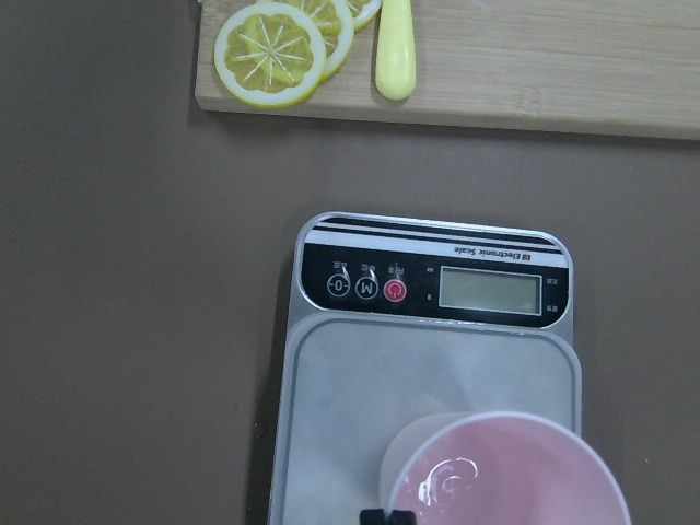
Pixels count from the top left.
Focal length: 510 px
1. How far off is the scale near <361, 405> from whoever took this picture? Measure in centimetres. A rough figure will do. Don't use digits.
twenty-four centimetres
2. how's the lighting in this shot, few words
Dim and fairly flat, with soft shadows
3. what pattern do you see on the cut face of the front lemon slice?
Pale lines radiate from its center, dividing the yellow flesh into segments inside a white ring.
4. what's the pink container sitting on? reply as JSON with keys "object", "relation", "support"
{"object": "pink container", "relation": "on", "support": "electronic scale"}
